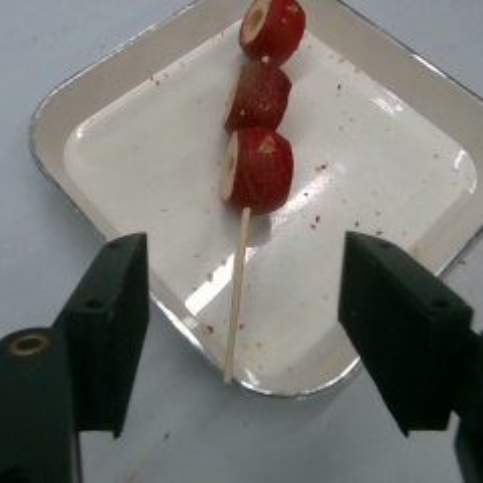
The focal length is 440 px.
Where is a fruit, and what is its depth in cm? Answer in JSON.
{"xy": [268, 33], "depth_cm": 18.0}
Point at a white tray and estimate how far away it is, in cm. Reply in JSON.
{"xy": [411, 162], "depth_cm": 18.1}
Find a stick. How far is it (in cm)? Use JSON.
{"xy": [244, 212], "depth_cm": 15.7}
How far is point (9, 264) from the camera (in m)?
0.163
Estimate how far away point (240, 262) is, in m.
0.156
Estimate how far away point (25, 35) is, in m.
0.209
